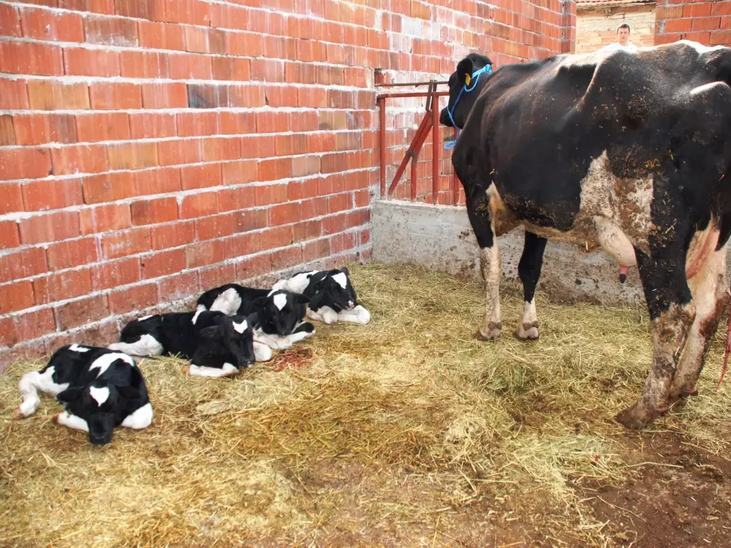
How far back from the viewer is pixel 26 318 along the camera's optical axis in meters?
3.91

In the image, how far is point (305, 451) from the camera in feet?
10.4

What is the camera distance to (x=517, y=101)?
150 inches

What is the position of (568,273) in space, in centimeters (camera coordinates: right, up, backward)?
(176, 1, -532)

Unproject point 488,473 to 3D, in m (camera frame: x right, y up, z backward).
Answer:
(0.58, -0.95, -2.92)

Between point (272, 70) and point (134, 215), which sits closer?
point (134, 215)

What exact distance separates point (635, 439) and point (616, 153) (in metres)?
1.49

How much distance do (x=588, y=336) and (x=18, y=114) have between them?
4.09 metres

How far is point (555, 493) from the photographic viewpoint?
276 cm

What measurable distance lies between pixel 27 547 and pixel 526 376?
9.25ft

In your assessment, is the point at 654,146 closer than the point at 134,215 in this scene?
Yes

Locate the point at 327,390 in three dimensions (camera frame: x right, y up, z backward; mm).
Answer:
(-233, -724, -3863)

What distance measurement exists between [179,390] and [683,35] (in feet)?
25.6

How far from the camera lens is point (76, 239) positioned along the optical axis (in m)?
4.10

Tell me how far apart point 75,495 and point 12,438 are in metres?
0.72

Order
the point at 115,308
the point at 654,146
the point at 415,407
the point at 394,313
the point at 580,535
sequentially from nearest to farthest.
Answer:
the point at 580,535, the point at 654,146, the point at 415,407, the point at 115,308, the point at 394,313

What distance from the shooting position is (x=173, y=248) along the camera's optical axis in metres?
4.74

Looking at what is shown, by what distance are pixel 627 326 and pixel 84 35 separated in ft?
14.2

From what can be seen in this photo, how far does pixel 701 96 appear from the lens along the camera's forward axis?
283cm

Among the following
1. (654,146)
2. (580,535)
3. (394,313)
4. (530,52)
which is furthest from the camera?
(530,52)

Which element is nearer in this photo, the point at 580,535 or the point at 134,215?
the point at 580,535

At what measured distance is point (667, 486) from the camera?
2.81 meters

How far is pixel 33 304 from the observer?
393 cm
